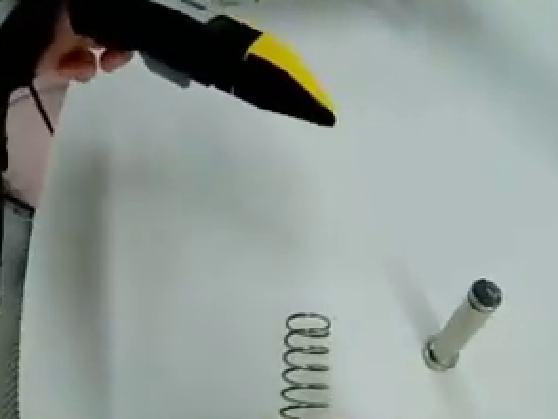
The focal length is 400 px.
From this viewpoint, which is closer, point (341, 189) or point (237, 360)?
point (237, 360)

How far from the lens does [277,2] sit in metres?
0.44

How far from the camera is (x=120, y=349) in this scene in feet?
0.56

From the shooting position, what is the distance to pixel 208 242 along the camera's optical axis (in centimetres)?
21.0

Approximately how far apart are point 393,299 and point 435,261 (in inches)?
1.28

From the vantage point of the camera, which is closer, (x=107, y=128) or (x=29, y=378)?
(x=29, y=378)

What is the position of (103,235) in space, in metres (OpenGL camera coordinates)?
(-0.101, -0.013, -0.218)

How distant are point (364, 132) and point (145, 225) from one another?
151 mm

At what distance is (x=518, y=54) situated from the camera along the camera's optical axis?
1.144ft

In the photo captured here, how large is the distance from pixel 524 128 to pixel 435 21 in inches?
7.67

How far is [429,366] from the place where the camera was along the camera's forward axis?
0.517 ft

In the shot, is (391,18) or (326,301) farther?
(391,18)

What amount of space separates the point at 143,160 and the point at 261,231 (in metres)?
0.10

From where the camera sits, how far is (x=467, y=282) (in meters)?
0.18

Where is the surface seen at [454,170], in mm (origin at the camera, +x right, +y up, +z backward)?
(109, 26, -235)

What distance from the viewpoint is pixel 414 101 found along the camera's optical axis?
0.28 meters

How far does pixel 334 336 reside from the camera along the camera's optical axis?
0.17 meters
